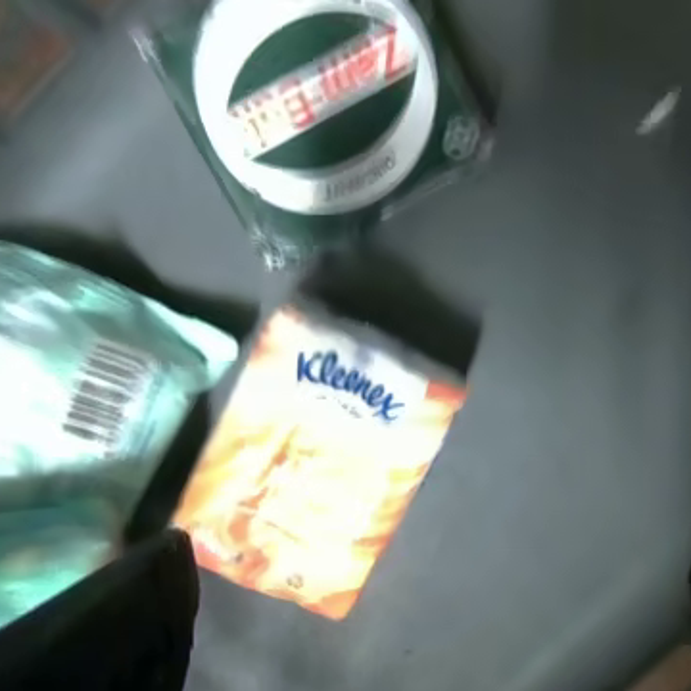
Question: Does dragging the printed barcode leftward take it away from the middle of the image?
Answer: Yes.

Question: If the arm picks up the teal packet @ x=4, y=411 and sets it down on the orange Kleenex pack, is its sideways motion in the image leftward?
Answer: No.

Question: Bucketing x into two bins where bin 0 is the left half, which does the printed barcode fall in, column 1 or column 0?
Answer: Column 0.

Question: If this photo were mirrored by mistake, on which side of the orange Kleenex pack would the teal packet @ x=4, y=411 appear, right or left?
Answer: Right.

